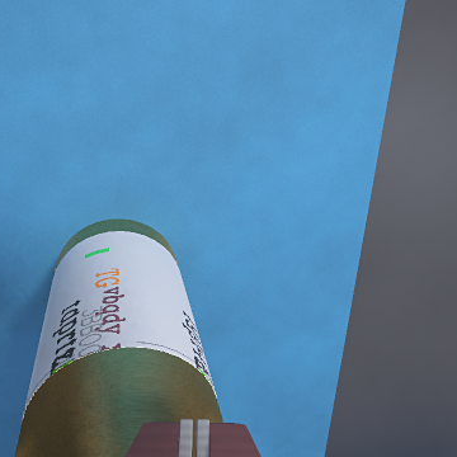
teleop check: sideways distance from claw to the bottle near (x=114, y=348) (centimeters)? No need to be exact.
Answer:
left 2 cm
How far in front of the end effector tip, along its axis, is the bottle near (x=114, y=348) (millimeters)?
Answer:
approx. 43 mm
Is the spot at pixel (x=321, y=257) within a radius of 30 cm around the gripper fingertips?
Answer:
yes
